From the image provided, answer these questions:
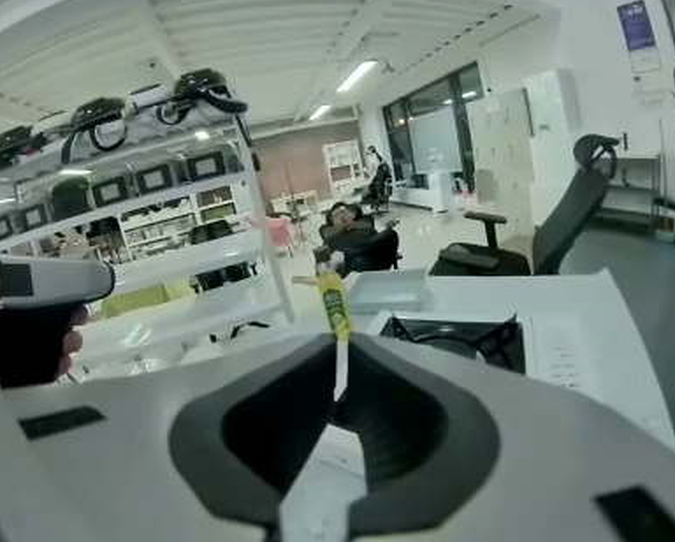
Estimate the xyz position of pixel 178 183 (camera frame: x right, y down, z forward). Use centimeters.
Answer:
(-93.0, -46.5, 134.9)

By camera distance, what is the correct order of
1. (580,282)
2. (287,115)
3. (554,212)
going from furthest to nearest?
(287,115), (554,212), (580,282)

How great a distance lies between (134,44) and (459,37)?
4069 millimetres

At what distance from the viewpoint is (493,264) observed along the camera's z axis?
36.87 inches

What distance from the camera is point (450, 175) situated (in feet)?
14.287

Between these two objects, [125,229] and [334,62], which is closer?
[334,62]

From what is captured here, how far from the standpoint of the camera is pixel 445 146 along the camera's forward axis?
429.0 cm

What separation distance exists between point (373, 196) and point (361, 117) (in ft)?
6.948

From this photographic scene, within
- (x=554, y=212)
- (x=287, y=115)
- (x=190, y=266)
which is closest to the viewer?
(x=554, y=212)

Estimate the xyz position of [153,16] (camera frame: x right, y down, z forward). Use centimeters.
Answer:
(-146.9, -183.9, 119.9)

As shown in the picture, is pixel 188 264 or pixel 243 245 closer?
pixel 188 264

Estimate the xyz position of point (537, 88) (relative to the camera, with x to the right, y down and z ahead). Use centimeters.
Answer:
(212.3, -178.1, 192.9)

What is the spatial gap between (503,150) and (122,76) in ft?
14.783

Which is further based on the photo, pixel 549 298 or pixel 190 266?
pixel 190 266

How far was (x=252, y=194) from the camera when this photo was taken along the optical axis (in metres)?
1.314

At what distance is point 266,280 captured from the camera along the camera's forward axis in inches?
76.98

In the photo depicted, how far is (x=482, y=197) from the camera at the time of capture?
3.060m

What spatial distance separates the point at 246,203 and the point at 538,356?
6263 millimetres

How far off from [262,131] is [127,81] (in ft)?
11.028

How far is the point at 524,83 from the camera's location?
79.66 inches

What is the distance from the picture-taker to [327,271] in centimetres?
52.9

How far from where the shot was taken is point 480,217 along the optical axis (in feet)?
4.569

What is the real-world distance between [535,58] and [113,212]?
4.111 metres
